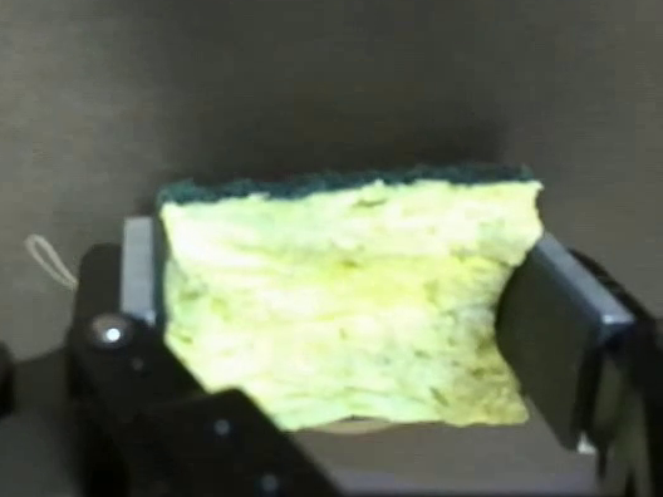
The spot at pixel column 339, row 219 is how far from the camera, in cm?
15.5 cm
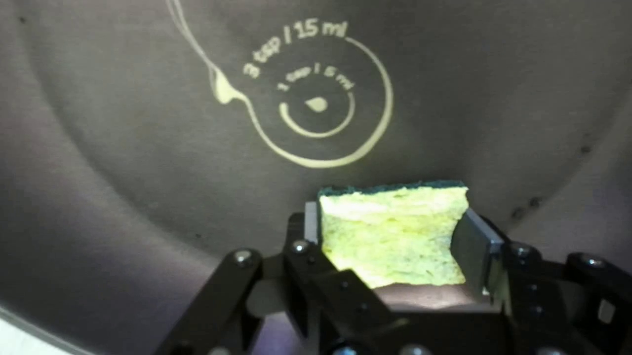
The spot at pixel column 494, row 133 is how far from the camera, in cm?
14.8 cm
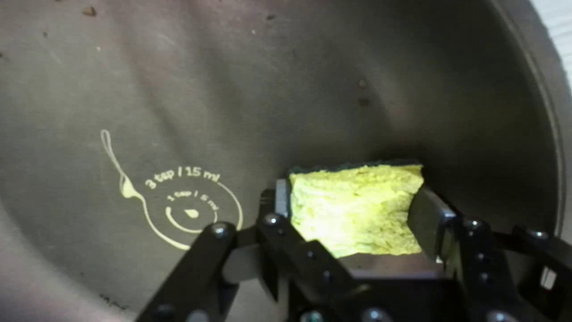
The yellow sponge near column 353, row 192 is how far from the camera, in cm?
15.4 cm
